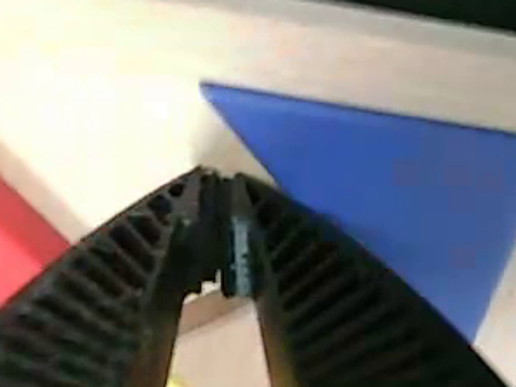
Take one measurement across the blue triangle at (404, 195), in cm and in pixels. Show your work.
Physical size ≈ 5.0 cm
Endpoints: (221, 116), (514, 243)
Size in pixels = √((514 - 221)² + (243 - 116)²) = 319 px
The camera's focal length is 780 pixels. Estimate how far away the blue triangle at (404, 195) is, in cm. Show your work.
Distance = focal length · physical size / size in pixels = 780 · 5.0 / 319 = 12.2 cm
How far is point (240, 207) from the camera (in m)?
0.12
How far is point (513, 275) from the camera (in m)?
0.13
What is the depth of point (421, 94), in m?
0.11
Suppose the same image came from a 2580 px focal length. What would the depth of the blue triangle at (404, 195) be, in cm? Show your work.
Distance = focal length · physical size / size in pixels = 2580 · 5.0 / 319 = 40.4 cm
